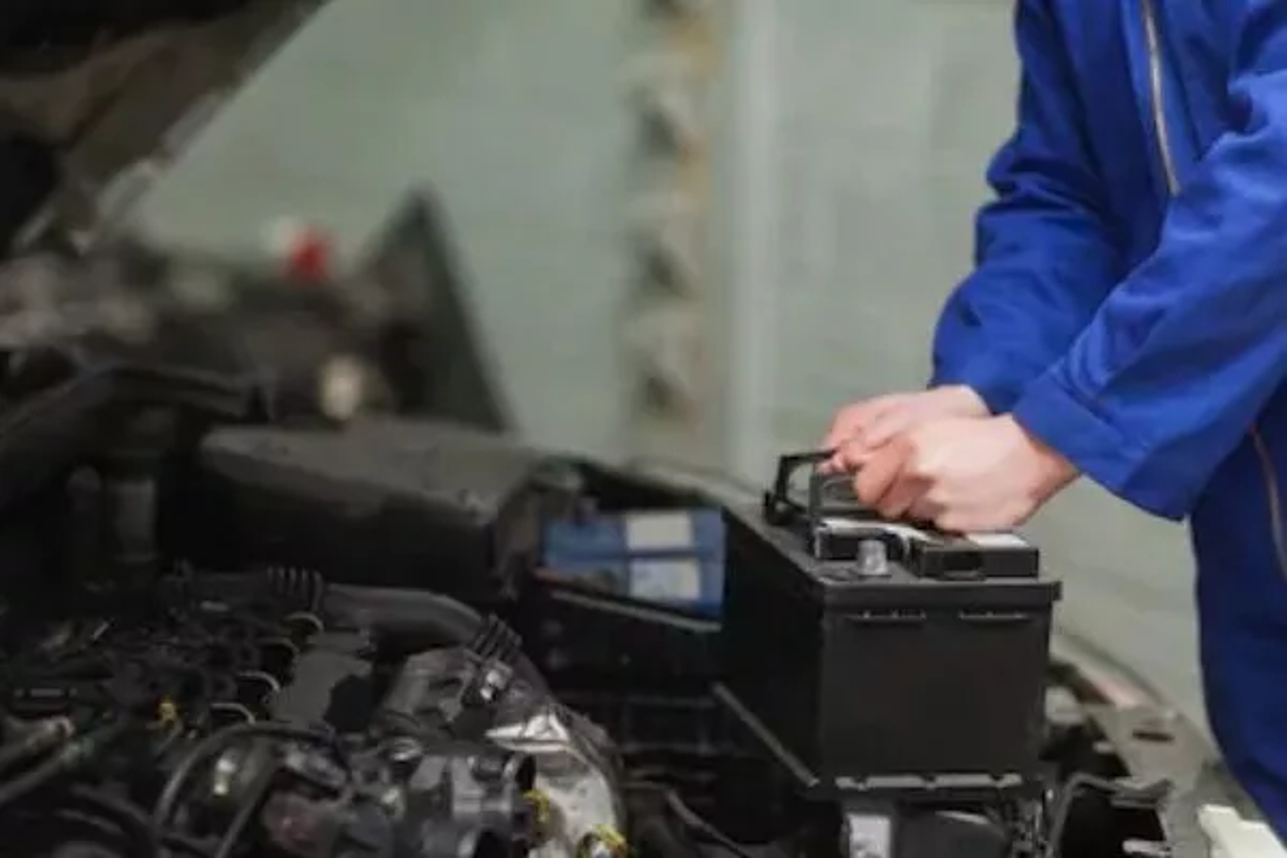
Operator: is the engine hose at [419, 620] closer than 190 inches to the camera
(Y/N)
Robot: Y
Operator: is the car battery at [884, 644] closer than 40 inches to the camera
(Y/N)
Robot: N
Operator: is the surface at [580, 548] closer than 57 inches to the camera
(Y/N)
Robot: N
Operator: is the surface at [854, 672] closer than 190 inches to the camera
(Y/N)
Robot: Y
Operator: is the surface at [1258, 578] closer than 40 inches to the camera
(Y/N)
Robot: N
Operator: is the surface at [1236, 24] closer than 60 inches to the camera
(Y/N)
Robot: N
